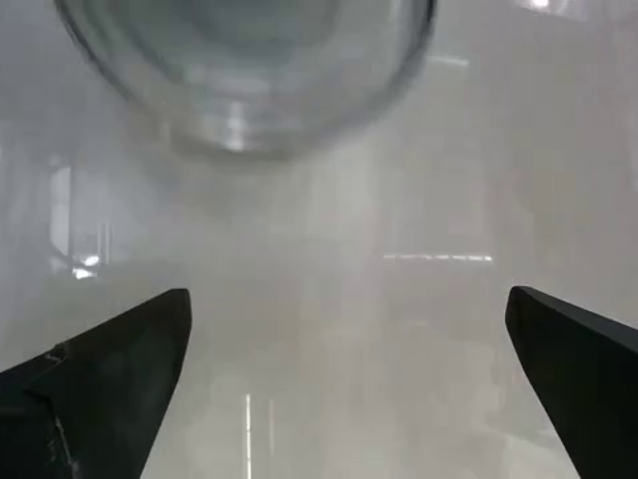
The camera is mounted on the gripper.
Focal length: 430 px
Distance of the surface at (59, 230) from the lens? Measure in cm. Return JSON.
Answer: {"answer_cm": 14.5}
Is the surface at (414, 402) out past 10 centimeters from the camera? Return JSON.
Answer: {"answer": true}
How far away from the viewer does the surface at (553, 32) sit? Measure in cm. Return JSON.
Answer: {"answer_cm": 25.3}
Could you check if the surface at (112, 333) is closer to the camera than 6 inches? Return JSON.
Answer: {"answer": true}
